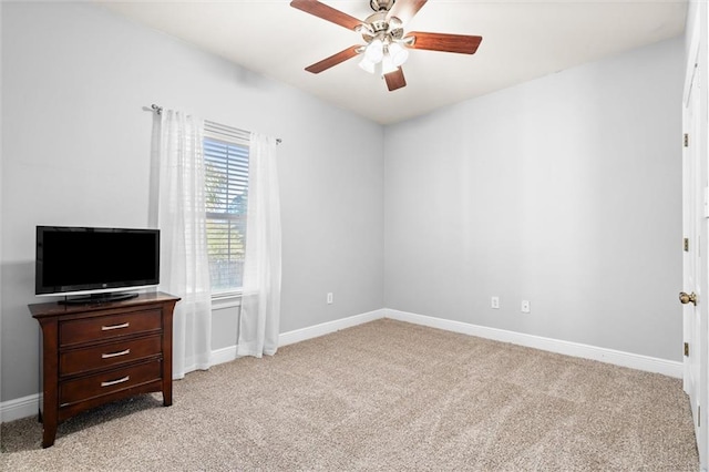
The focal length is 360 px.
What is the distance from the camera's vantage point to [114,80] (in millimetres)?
2562

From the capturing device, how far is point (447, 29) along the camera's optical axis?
8.80ft

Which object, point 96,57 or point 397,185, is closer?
point 96,57

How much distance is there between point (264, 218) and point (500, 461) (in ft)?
8.40

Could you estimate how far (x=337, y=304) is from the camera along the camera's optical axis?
428 cm

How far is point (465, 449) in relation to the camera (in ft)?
6.11

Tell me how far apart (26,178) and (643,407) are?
161 inches

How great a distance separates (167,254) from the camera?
2.74m

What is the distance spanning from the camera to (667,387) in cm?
260

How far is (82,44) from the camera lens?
2.43 m

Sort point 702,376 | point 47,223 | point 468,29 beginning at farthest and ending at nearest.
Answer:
point 468,29 → point 47,223 → point 702,376

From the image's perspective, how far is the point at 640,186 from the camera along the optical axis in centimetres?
296

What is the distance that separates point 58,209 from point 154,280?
73 cm

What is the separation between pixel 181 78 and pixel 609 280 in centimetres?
396

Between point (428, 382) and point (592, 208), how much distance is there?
211 centimetres

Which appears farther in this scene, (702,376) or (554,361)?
(554,361)

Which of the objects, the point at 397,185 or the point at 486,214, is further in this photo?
the point at 397,185

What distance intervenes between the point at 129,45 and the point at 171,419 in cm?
258

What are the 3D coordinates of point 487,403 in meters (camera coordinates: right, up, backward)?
(0.87, -1.10, -2.37)

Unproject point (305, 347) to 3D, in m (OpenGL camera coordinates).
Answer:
(-0.49, -1.11, -3.60)

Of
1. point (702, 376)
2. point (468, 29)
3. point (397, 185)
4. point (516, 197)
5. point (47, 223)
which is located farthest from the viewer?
point (397, 185)

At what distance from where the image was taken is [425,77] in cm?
350

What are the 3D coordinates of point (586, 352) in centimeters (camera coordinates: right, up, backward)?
(207, -104, -323)
